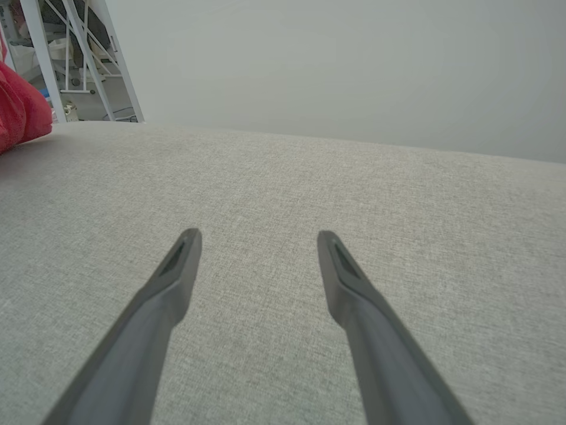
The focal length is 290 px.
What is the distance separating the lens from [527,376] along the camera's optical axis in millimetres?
138

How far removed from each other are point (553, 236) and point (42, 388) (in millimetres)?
324

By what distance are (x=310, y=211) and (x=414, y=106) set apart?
0.385 metres

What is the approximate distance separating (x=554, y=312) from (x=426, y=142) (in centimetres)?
42.7

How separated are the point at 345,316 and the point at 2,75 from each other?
41.1 centimetres

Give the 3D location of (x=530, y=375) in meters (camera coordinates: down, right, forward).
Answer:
(0.074, 0.112, 0.139)

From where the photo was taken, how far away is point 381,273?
0.601 feet

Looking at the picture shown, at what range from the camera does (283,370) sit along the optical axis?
0.140 metres

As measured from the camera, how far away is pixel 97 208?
0.243 meters

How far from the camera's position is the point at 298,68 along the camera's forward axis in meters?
0.533

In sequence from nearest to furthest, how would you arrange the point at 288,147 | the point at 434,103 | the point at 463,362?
the point at 463,362
the point at 288,147
the point at 434,103

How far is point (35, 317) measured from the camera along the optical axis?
162 mm

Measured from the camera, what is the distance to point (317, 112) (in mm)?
570

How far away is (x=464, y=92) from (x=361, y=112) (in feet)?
0.507

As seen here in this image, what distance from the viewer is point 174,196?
0.828 ft

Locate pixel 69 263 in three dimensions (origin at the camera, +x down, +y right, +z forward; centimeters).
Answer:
(3.8, -15.7, 19.4)

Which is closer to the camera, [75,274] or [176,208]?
[75,274]

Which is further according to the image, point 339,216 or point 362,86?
point 362,86

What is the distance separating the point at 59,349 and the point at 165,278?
13.0 centimetres

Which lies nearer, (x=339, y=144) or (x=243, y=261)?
(x=243, y=261)

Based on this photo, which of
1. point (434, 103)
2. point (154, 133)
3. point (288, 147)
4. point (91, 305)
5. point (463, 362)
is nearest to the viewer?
point (463, 362)

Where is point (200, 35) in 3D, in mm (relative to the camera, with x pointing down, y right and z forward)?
(-354, -165, 556)

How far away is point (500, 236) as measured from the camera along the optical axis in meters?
0.209
